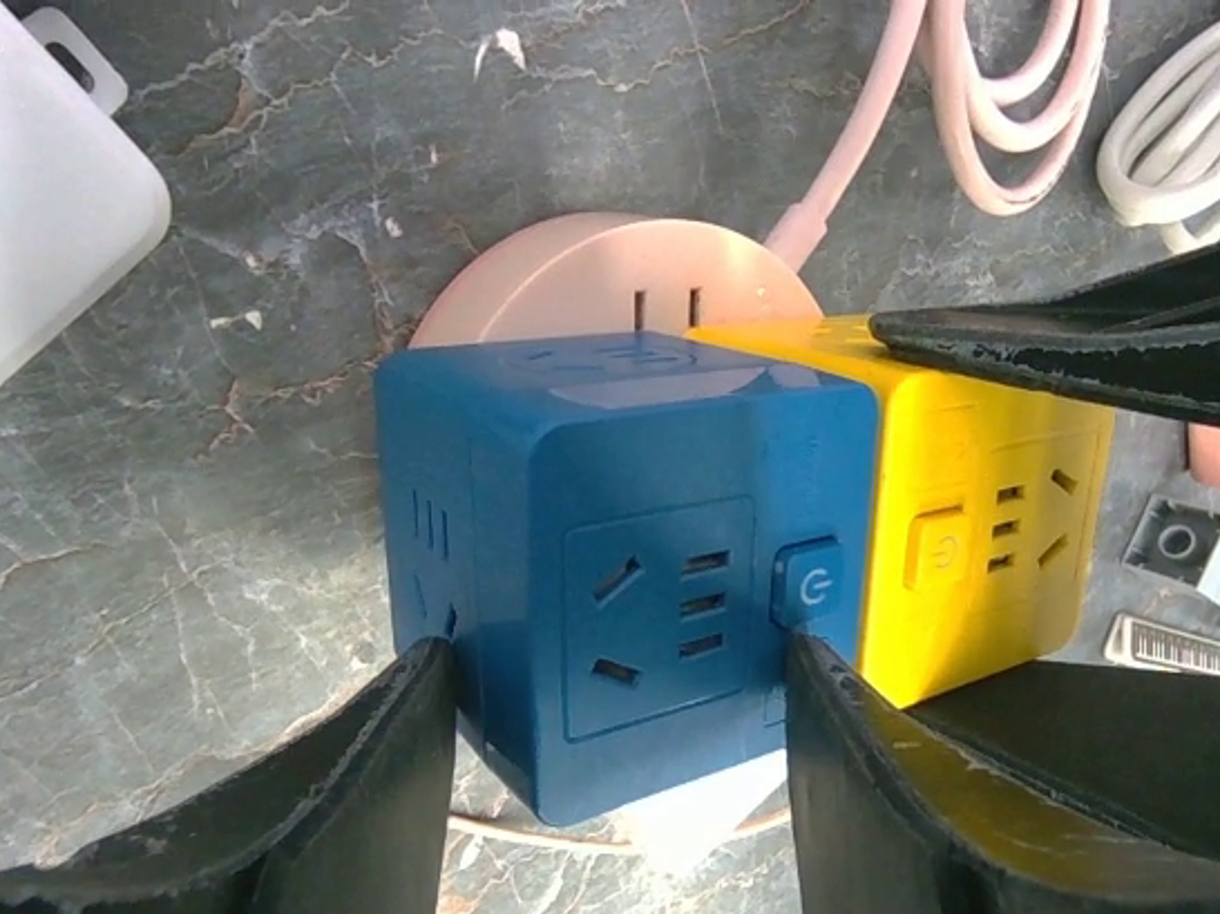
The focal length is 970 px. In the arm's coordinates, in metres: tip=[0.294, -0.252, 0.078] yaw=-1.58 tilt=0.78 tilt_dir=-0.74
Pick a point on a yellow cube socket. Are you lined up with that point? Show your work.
Yellow cube socket: pixel (993, 452)
Spot straight below the gripper: (617, 660)
Gap right in the picture ≈ 0.063 m
Gap up in the picture ≈ 0.029 m
Picture right, in the arm's axes = (cos(yaw), sin(yaw)) = (cos(-1.58), sin(-1.58)) = (-0.009, -1.000)
Picture up, in the arm's axes = (-sin(yaw), cos(yaw)) = (1.000, -0.009)
Move = gap right × picture right + gap up × picture up = 0.063 × (-0.009, -1.000) + 0.029 × (1.000, -0.009) = (0.028, -0.063) m
New position = tip + move = (0.294, -0.252) + (0.028, -0.063) = (0.322, -0.315) m
Length of the move = √(0.028² + (-0.063)²) = 0.069 m
Lined up (within 0.02 m)? 0.069 ≥ 0.02, so no
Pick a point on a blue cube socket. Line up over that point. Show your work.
Blue cube socket: pixel (631, 470)
Spot straight below the gripper: (617, 660)
Gap right in the picture ≈ -0.007 m
Gap up in the picture ≈ 0.035 m
Picture right, in the arm's axes = (cos(yaw), sin(yaw)) = (cos(-1.58), sin(-1.58)) = (-0.009, -1.000)
Picture up, in the arm's axes = (-sin(yaw), cos(yaw)) = (1.000, -0.009)
Move = gap right × picture right + gap up × picture up = -0.007 × (-0.009, -1.000) + 0.035 × (1.000, -0.009) = (0.035, 0.007) m
New position = tip + move = (0.294, -0.252) + (0.035, 0.007) = (0.329, -0.245) m
Length of the move = √(0.035² + 0.007²) = 0.036 m
Lined up before the move (within 0.02 m)? 0.036 ≥ 0.02, so no
